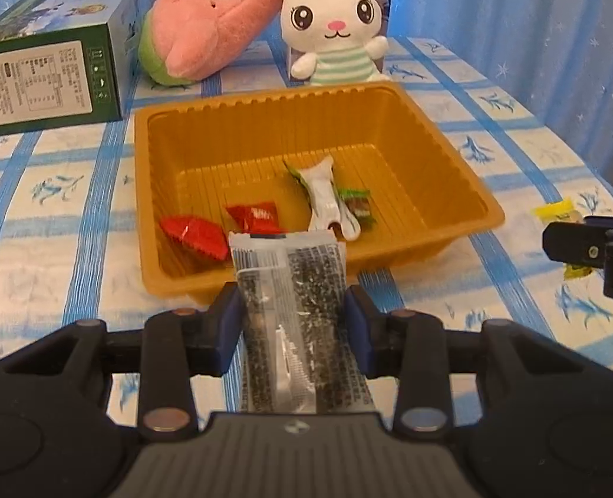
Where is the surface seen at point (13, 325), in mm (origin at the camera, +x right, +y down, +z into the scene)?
(-228, 68, 289)

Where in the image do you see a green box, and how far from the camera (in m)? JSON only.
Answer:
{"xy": [42, 73], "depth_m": 0.414}

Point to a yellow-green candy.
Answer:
(554, 213)

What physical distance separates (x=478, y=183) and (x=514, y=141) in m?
0.216

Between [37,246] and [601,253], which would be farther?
[37,246]

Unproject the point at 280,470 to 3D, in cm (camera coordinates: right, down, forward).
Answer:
(-0.3, 3.0, 5.5)

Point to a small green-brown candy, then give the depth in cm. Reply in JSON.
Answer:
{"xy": [357, 205], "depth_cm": 38.7}

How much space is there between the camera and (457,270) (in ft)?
1.192

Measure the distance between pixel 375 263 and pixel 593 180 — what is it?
0.340m

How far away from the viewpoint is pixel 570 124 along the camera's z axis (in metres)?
0.885

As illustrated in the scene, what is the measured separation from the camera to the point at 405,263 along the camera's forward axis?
0.363m

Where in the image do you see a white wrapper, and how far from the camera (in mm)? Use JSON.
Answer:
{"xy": [329, 198], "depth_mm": 375}

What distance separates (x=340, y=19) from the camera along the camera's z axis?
1.460ft

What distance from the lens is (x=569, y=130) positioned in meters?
0.899

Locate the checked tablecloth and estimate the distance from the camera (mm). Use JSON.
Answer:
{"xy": [14, 238], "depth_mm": 346}

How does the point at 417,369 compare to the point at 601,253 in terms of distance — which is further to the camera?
the point at 601,253

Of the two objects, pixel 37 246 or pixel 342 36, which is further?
pixel 342 36

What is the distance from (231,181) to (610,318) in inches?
15.09

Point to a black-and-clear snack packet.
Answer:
[292, 285]

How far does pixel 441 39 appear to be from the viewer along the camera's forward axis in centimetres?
75.8

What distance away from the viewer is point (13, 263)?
1.075ft

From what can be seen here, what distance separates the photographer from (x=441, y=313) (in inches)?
13.11

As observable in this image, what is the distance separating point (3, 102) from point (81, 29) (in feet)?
0.464
